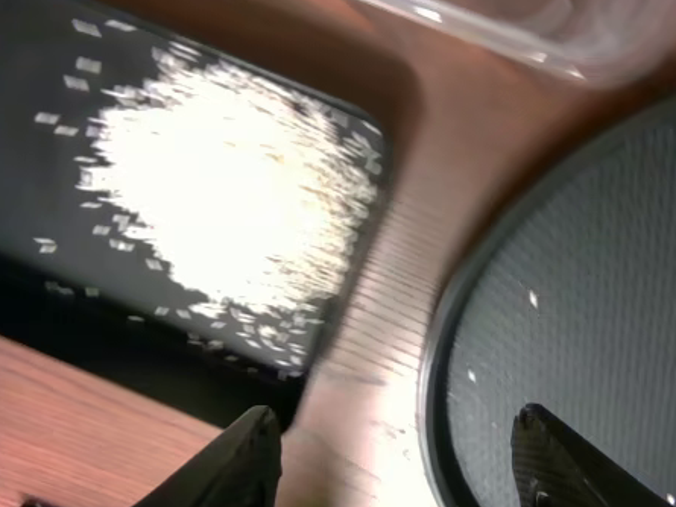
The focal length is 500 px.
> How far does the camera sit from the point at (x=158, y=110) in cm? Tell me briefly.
Its depth is about 26.9 centimeters.
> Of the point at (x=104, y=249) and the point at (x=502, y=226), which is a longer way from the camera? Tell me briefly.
Farther: the point at (x=104, y=249)
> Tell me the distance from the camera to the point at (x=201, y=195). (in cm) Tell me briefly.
About 27.9 centimeters.
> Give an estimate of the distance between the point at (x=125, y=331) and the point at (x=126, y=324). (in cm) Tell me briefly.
approx 0.5 centimeters
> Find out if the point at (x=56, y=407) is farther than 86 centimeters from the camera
Nope.
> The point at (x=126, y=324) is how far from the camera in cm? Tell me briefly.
Depth: 31.8 centimeters.
